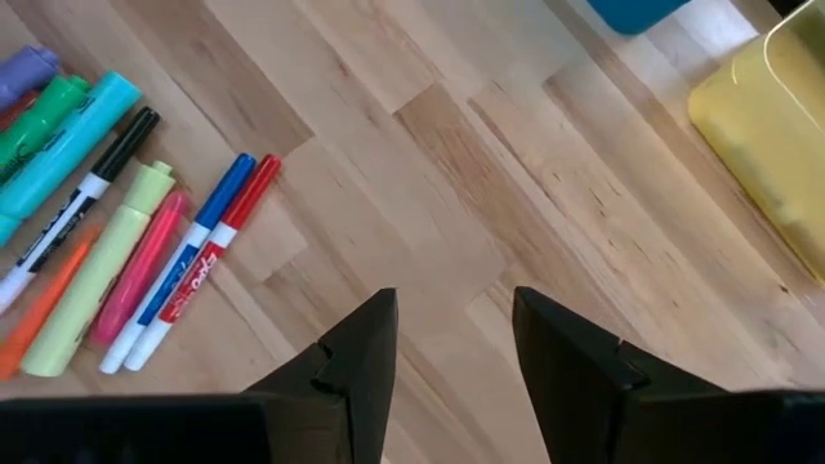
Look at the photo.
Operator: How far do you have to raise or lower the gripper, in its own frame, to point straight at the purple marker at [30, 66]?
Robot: 6.1 centimeters up in the wrist view.
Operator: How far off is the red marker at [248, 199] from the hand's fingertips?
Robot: Approximately 17.3 centimeters.
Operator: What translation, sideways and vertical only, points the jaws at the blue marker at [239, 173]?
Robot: Move the gripper 11.3 centimeters left and 0.4 centimeters up.
